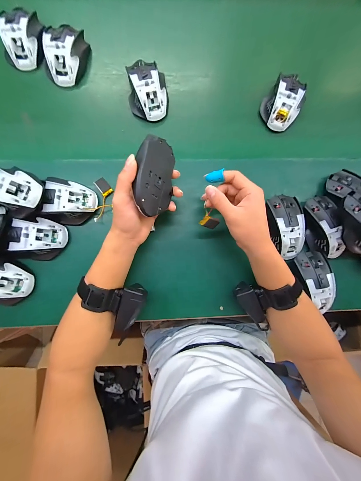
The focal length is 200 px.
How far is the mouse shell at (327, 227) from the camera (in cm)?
35.3
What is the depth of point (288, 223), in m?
0.335
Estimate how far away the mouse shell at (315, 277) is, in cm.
34.5
